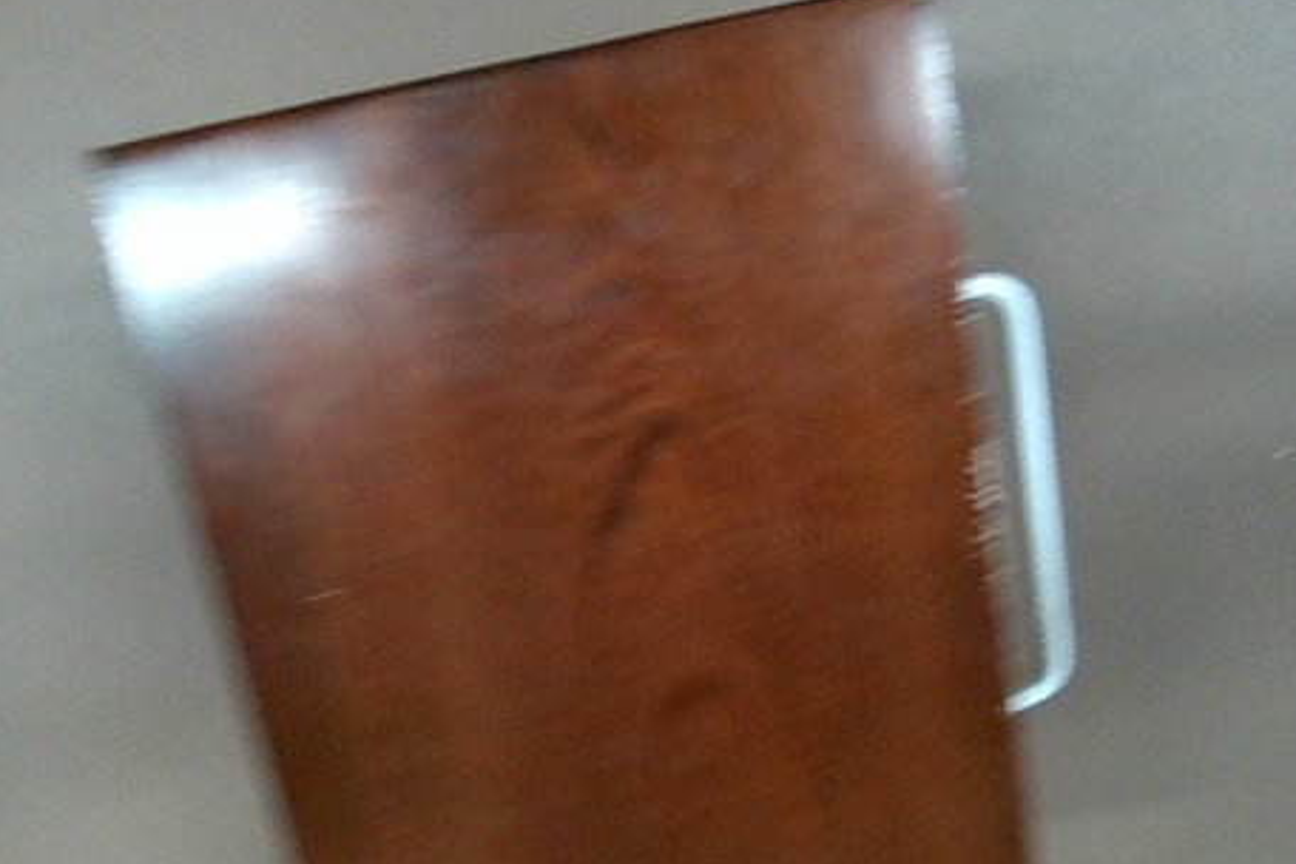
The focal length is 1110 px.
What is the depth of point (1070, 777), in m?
0.599
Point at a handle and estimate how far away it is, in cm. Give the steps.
Position in the image: (1001, 294)
Edge pixels: (996, 275), (1046, 698)
Span in the image = sqrt((1046 - 996)^2 + (698 - 275)^2) = 426 px
Physical span: about 16.2 cm
Depth = focal length * physical span / span in the image = 1110 * 16.2 / 426 = 42.2 cm
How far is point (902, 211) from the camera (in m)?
0.332
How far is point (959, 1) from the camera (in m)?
0.512
